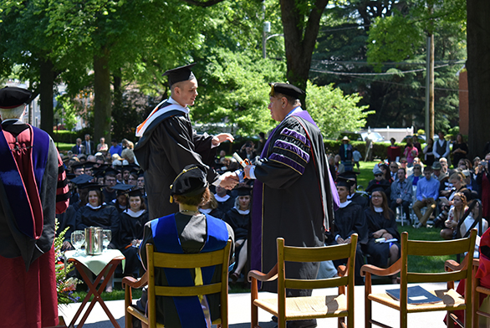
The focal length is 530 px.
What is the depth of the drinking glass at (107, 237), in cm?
468.8
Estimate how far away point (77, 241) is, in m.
4.57
